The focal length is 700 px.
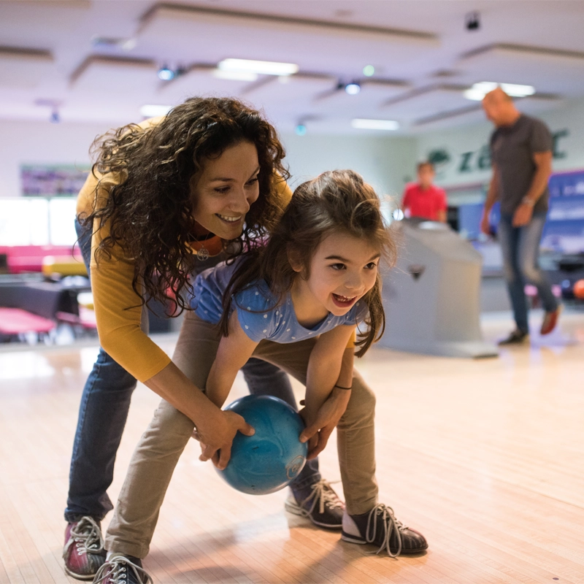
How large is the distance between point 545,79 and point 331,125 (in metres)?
4.08

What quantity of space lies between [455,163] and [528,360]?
9.50 m

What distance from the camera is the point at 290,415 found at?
1521mm

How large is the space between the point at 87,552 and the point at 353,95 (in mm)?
9027

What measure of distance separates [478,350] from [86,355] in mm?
2317

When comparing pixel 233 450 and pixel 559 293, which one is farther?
pixel 559 293

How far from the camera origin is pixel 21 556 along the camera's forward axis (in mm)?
1500

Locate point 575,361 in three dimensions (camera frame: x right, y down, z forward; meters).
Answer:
(1.54, 0.38, 3.79)

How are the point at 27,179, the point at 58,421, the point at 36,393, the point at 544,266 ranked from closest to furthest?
the point at 58,421 → the point at 36,393 → the point at 544,266 → the point at 27,179

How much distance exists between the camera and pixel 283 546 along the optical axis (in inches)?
60.6

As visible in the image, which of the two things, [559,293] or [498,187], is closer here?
[498,187]

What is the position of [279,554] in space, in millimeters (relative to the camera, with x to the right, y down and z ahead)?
(-26, 563, 1495)

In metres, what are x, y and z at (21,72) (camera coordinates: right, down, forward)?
(-3.04, -2.47, 7.84)

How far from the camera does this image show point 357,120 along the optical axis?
462 inches

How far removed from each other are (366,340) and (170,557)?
2.07 ft

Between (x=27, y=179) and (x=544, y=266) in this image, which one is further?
(x=27, y=179)

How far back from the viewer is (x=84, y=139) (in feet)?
39.5

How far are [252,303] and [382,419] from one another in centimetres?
138

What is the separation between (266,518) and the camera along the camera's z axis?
1.71 m

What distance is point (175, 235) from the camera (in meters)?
1.37

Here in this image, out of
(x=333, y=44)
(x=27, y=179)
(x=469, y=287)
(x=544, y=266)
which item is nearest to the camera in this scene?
(x=469, y=287)

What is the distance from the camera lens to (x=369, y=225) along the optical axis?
134 cm

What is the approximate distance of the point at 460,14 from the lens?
21.8 ft
